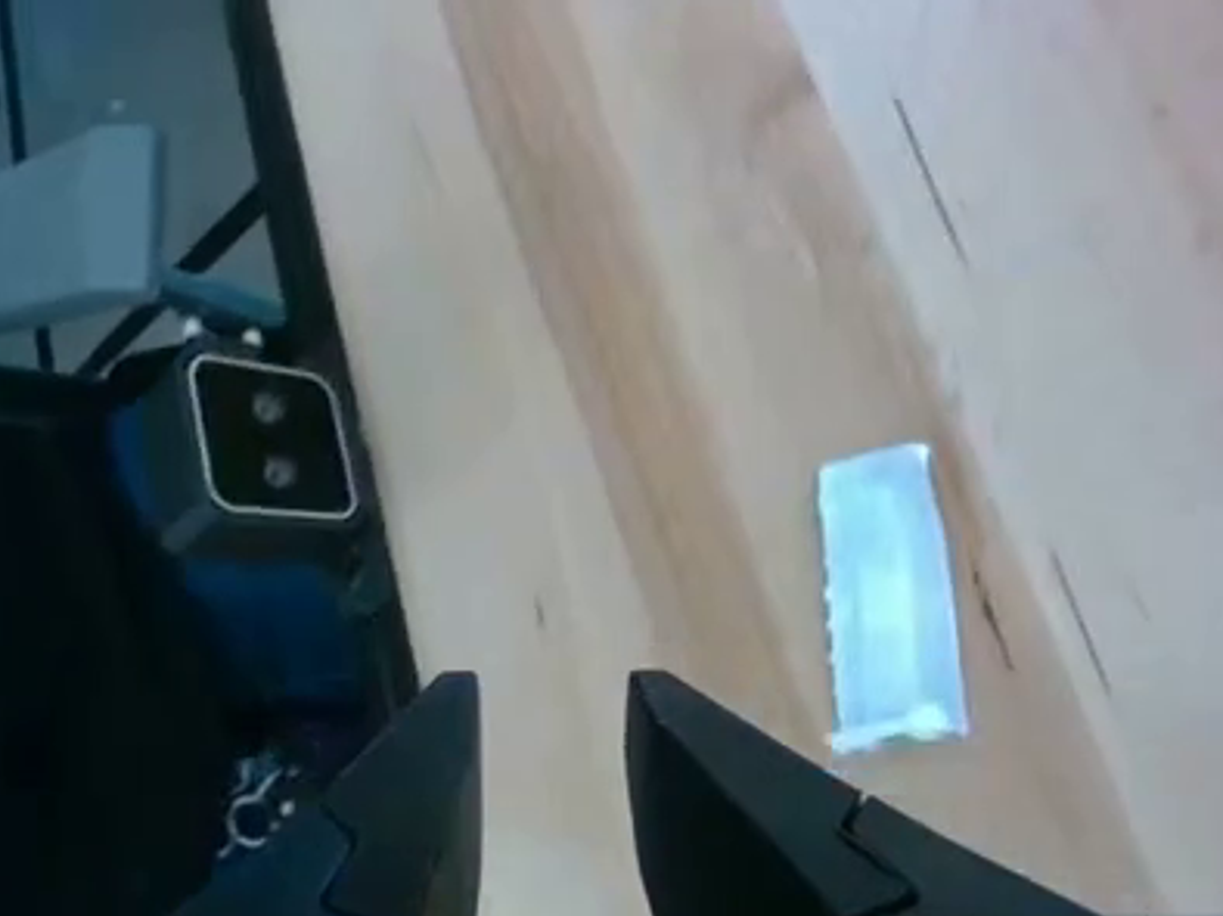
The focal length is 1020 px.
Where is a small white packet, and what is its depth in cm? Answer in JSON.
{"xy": [889, 591], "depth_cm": 18.1}
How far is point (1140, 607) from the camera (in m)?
0.155
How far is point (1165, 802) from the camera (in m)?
0.152
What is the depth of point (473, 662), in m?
0.246
